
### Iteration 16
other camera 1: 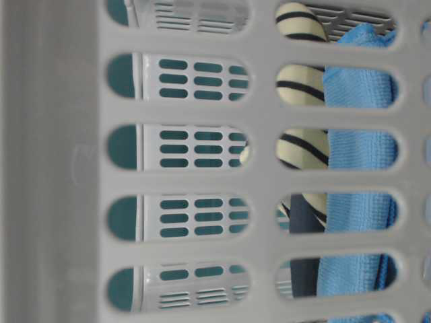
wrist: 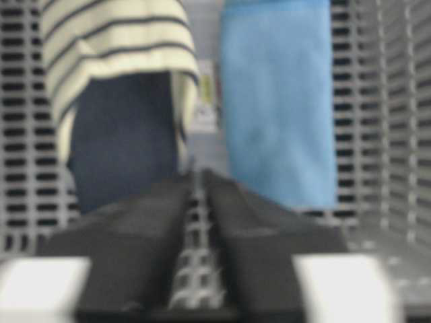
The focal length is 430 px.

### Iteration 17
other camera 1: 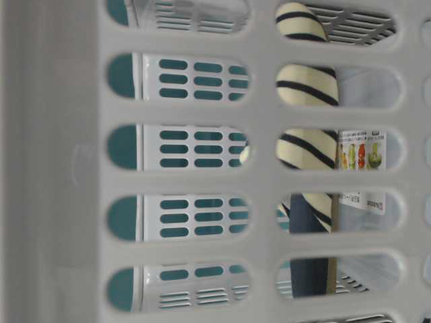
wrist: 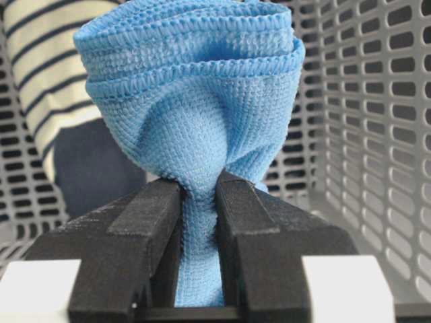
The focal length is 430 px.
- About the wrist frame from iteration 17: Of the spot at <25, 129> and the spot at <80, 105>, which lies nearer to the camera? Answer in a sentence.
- The nearer one is the spot at <80, 105>.
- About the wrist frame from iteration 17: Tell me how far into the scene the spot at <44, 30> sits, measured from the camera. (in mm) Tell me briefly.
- Looks like 348 millimeters.
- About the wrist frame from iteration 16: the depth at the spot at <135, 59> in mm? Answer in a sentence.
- It's roughly 256 millimeters from the lens.
